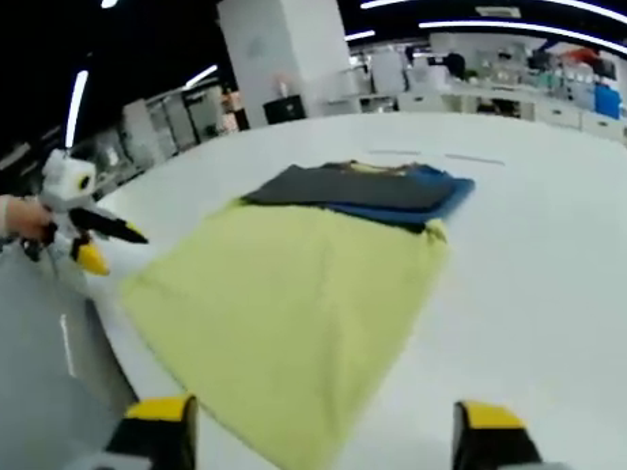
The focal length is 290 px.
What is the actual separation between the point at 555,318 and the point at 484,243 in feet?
0.335

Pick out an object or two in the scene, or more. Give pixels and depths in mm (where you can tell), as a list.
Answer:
- cloth (286, 307): 233 mm
- worktop (580, 270)

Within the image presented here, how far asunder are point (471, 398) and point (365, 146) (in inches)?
22.89

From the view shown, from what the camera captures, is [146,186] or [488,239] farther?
[146,186]

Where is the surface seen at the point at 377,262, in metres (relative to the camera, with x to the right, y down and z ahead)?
(0.057, 0.024, 0.249)

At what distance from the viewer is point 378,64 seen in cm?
221.0

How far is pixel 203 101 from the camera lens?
17.324 feet

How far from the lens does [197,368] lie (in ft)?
0.662

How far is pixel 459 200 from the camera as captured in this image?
1.004 ft

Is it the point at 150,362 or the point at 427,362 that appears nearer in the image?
the point at 427,362

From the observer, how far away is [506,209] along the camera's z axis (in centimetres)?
26.7

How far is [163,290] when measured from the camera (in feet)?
1.040

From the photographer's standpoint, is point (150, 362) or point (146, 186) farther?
point (146, 186)

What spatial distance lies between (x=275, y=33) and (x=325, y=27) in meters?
0.606

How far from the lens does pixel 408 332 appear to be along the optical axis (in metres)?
0.181

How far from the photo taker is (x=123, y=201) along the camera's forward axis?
98.7 cm

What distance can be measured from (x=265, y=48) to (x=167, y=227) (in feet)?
9.602

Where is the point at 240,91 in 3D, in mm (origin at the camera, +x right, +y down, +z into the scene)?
(-900, -1789, 3123)
